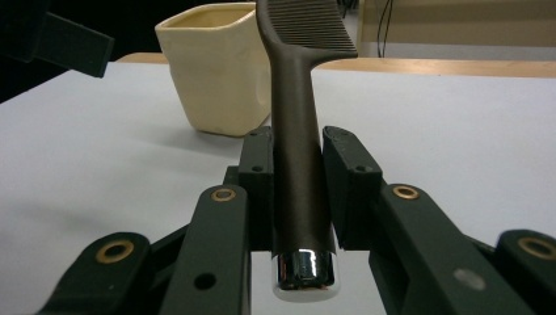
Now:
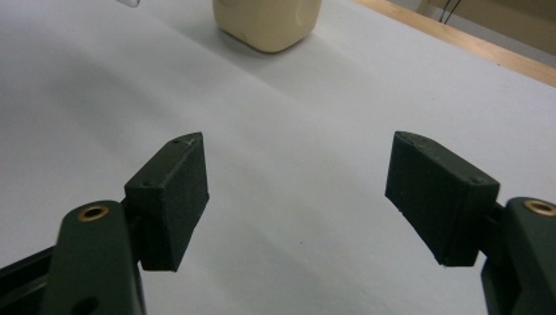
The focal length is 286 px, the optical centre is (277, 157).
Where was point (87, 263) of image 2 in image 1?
on the gripper
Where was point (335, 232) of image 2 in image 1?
[361, 272]
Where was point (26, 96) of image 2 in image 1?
[44, 249]
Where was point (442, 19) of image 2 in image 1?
[380, 51]
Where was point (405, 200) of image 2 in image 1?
on the gripper
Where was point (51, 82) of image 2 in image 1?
[64, 228]
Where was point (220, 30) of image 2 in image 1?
[199, 132]
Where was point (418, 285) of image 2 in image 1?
hidden
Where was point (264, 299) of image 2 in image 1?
out of view
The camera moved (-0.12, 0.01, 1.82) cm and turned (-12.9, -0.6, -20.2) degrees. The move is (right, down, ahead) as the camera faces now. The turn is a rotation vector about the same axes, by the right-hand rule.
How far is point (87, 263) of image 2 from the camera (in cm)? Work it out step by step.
Match in image 1: it moves with the camera, so can't triangulate
Estimated depth ≈ 5.5 cm
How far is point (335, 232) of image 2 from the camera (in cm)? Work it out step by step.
Match in image 1: (361, 272)
Lens distortion: small
With the camera's turn undone = (361, 272) rotated by (12.9, 0.6, 20.2) degrees = (327, 224)
Shift in x = 327 - 335 = -8 px, too small to triangulate
Estimated depth ≈ 16.5 cm
